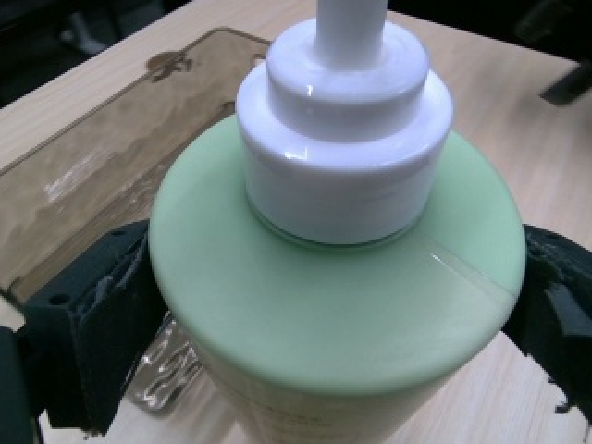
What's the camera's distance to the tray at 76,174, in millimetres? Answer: 284 millimetres.
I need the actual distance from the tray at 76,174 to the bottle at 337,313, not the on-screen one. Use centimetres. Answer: 27.7 centimetres.
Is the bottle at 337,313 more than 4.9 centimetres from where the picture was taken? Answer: Yes.
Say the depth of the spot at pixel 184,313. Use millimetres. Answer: 69 millimetres.
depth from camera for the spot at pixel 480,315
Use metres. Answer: 0.069 metres.
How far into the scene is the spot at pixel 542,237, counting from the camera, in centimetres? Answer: 8.6 centimetres.
